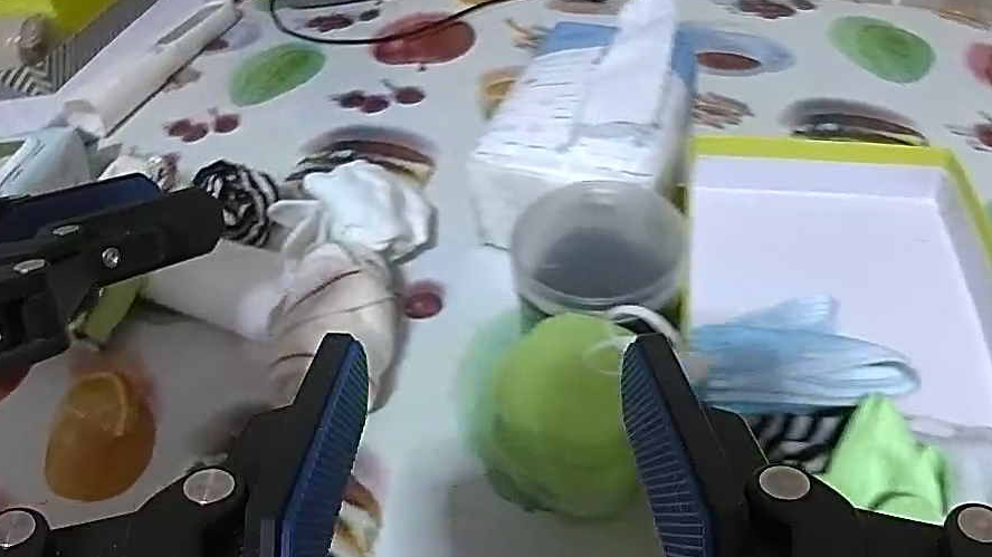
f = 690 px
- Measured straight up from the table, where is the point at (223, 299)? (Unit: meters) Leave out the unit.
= 0.018
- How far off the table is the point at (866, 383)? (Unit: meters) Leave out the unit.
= 0.053
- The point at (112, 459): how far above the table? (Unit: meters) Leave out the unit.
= 0.000
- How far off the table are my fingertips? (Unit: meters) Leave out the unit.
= 0.133
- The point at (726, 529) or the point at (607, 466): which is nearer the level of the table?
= point at (607, 466)
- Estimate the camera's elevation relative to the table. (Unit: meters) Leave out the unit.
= 0.240
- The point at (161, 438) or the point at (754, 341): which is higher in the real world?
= point at (754, 341)
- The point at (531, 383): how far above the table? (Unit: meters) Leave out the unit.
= 0.060
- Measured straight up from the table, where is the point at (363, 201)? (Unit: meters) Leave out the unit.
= 0.044
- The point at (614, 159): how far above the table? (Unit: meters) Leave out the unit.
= 0.064
